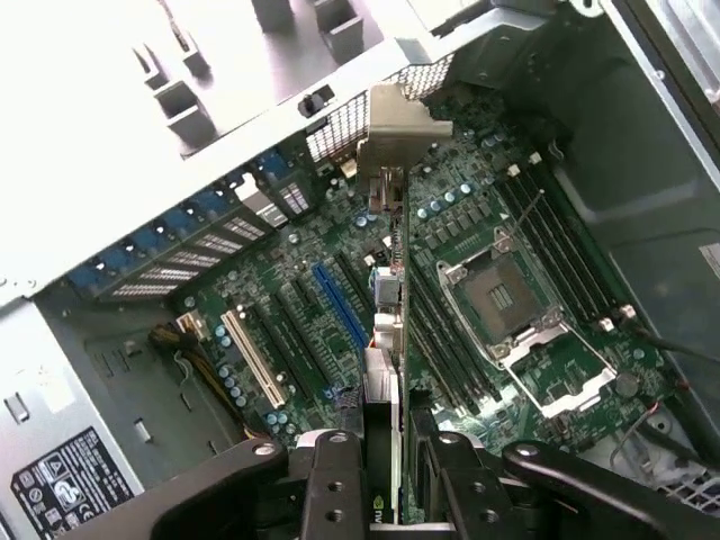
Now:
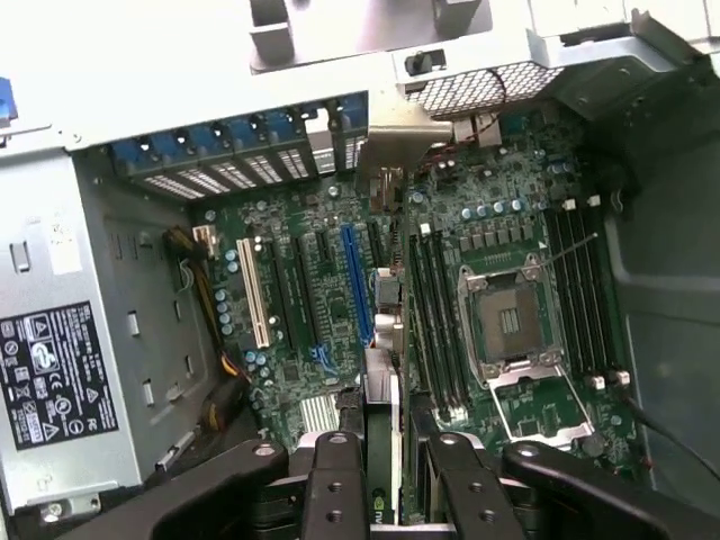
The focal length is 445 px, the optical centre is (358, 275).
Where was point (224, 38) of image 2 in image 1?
[147, 138]
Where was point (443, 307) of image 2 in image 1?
[434, 307]
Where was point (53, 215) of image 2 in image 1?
[33, 360]
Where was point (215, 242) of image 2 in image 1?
[201, 325]
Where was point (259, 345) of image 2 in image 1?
[275, 406]
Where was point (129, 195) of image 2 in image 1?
[103, 313]
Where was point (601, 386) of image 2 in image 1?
[610, 327]
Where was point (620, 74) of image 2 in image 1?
[503, 42]
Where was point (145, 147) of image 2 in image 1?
[101, 266]
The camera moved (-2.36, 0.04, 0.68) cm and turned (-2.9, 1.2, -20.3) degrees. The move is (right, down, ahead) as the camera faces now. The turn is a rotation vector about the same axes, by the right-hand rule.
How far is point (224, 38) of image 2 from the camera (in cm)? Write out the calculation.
In image 1: (147, 138)
Lens distortion: small
Without the rotation = (147, 138) rotated by (2.9, -1.2, 20.3) degrees = (198, 43)
Disparity in x = 198 − 224 = -26 px
Pixels from centre = 198 − 358 = -160 px
Depth = (focal length × move right − pixels from centre × move ahead) ÷ disparity = (445 × (-2.36) − (-160) × 0.68) ÷ (-26) = (-1050.2 − (-108.8)) ÷ (-26) = -941.4 ÷ (-26) = 36.2 cm
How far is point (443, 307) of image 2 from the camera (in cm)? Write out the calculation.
In image 1: (434, 307)
Lens distortion: small
Without the rotation = (434, 307) rotated by (2.9, -1.2, 20.3) degrees = (413, 307)
Disparity in x = 413 − 443 = -30 px
Pixels from centre = 413 − 358 = 55 px
Depth = (focal length × move right − pixels from centre × move ahead) ÷ disparity = (445 × (-2.36) − 55 × 0.68) ÷ (-30) = (-1050.2 − 37.4) ÷ (-30) = -1087.6 ÷ (-30) = 36.3 cm
